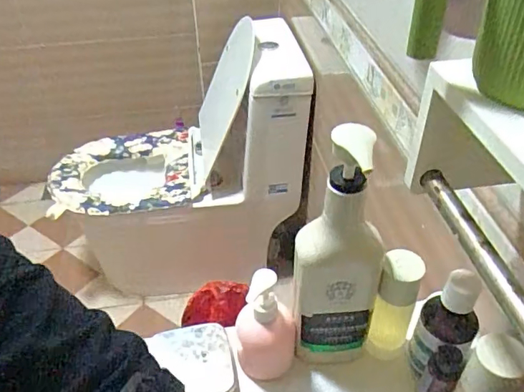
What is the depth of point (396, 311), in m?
0.515
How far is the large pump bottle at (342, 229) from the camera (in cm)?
49.2
